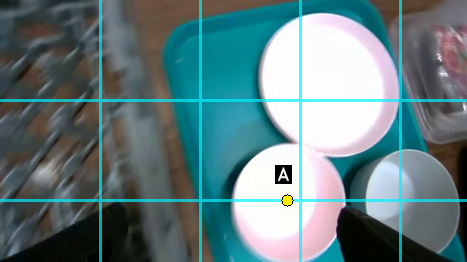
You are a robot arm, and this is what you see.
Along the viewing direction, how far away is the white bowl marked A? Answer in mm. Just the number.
283
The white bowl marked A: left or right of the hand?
right
